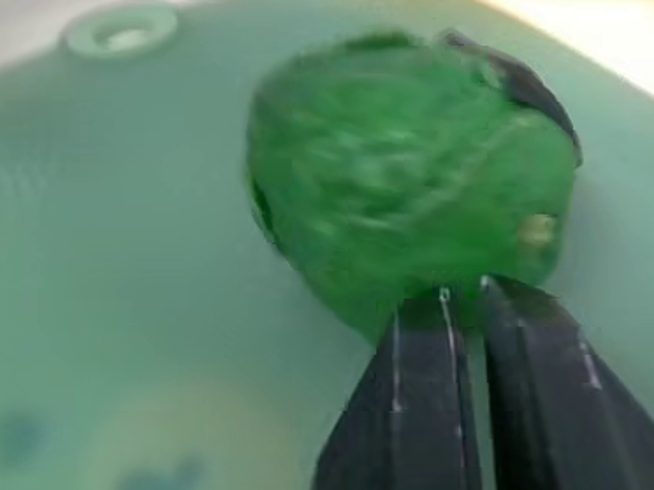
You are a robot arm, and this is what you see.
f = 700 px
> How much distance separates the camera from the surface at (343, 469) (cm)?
6.5 cm
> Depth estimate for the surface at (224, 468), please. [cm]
12.6 cm
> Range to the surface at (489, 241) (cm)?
10.1 cm
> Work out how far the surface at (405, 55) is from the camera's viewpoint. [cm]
11.6 cm
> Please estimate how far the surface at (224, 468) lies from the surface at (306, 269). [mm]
41 mm
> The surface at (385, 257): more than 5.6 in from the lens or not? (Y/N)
N
